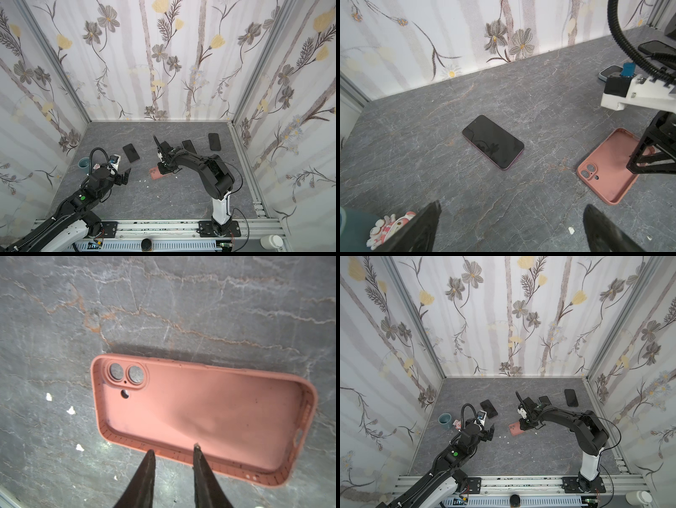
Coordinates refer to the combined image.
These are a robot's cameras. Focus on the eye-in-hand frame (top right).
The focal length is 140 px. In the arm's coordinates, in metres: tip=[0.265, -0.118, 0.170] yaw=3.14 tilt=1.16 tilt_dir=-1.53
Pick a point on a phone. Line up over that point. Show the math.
Phone: at (492, 142)
Spot straight below the gripper: (520, 237)
Error right in the picture ≈ -0.051 m
Error up in the picture ≈ 0.162 m
Picture right, in the arm's axes = (cos(yaw), sin(yaw)) = (cos(3.14), sin(3.14)) = (-1.000, 0.002)
Picture up, in the arm's axes = (-sin(yaw), cos(yaw)) = (-0.002, -1.000)
Move = error right × picture right + error up × picture up = -0.051 × (-1.000, 0.002) + 0.162 × (-0.002, -1.000) = (0.051, -0.162) m
Goal = tip + move = (0.265, -0.118) + (0.051, -0.162) = (0.316, -0.280) m
Distance to move = √(0.051² + (-0.162)²) = 0.170 m
Lined up to begin with (within 0.02 m)? 0.170 ≥ 0.02, so no
